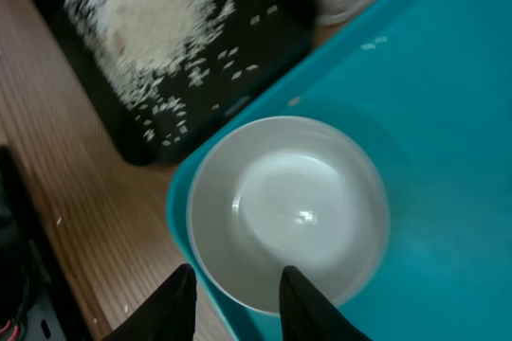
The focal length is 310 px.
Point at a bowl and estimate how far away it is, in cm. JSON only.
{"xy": [288, 208], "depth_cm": 22.8}
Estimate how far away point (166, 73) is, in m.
0.286
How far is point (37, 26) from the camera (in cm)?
35.8
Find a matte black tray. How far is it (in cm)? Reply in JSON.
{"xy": [271, 42], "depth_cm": 25.8}
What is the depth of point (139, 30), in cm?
30.2
